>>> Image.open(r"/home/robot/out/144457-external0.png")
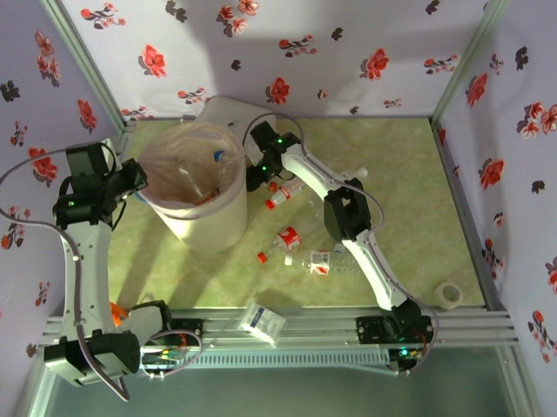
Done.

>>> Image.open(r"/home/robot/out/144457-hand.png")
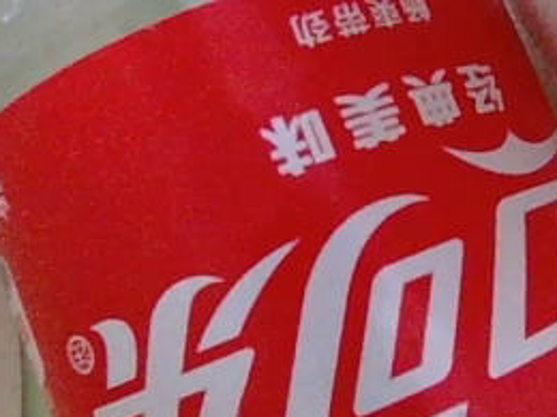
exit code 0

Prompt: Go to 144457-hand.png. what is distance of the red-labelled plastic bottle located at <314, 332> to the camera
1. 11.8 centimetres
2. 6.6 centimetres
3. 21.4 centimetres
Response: 2.

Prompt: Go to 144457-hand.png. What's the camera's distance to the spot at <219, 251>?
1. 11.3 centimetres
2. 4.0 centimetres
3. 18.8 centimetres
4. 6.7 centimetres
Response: 4.

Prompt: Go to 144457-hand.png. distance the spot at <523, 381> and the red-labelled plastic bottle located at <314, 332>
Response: 1.8 centimetres.

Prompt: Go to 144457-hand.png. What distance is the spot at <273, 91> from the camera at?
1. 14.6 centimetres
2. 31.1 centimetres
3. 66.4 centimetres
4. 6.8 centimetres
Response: 4.

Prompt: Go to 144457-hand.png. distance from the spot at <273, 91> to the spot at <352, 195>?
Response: 1.1 centimetres.

